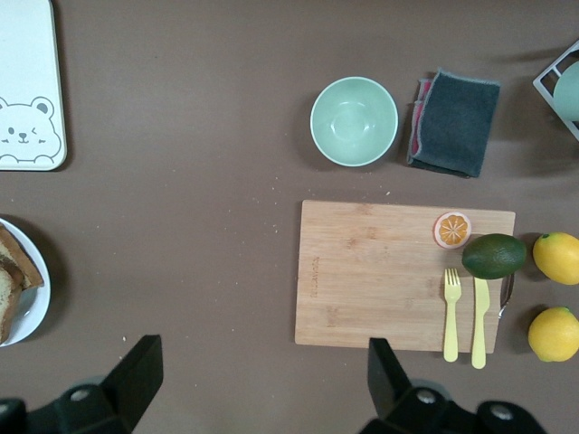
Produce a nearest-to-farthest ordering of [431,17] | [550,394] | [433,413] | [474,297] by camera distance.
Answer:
1. [433,413]
2. [431,17]
3. [474,297]
4. [550,394]

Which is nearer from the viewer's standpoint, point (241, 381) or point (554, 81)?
point (554, 81)

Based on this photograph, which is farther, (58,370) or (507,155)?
(58,370)

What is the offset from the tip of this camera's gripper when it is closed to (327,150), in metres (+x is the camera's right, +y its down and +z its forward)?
(0.061, -0.156, 0.334)

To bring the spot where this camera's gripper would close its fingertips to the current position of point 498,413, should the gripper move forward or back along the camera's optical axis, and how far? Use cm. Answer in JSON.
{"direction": "back", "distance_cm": 6.9}

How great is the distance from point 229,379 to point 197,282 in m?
0.181

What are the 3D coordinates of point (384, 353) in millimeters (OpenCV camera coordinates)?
(35, 51, 130)

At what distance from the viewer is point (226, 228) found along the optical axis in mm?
558

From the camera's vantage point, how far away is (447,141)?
50.5 cm

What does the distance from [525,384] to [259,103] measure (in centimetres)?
64.2

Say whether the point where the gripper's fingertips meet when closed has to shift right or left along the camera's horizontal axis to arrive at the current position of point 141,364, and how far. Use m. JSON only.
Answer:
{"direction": "left", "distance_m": 0.045}

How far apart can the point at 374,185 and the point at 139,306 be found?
433mm

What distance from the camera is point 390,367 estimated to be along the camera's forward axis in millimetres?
122

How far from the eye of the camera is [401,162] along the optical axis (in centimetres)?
53.5

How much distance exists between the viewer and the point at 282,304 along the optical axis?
1.890 feet

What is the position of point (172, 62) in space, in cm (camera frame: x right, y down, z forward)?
(-17.8, -23.3, 51.9)

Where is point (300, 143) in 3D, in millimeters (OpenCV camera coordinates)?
(14, -115, 534)

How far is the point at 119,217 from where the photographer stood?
560 millimetres

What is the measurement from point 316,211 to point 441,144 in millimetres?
207

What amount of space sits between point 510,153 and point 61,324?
2.568 ft

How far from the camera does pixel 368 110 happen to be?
0.499 metres

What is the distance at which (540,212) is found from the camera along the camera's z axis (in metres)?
0.542

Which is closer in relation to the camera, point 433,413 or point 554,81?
point 433,413

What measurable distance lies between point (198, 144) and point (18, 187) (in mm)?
302

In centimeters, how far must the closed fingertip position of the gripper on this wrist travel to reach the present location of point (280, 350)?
45.6

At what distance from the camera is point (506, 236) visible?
0.485 metres

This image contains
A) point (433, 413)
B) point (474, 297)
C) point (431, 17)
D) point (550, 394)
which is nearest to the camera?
point (433, 413)
